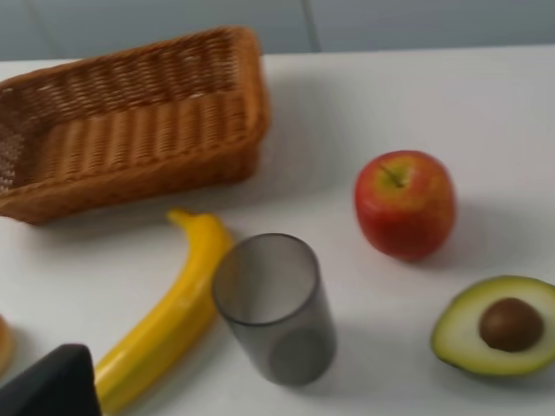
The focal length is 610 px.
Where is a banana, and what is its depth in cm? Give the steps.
Location: (174, 313)
Edges: (124, 407), (214, 217)
Apparent span = √((214 - 124)² + (407 - 217)²) = 210 px
Real span ≈ 16.3 cm
Distance from the camera = focal length · real span / apparent span = 610 · 16.3 / 210 = 47.3 cm
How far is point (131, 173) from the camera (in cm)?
53.3
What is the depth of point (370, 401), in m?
0.42
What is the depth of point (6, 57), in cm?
97.7
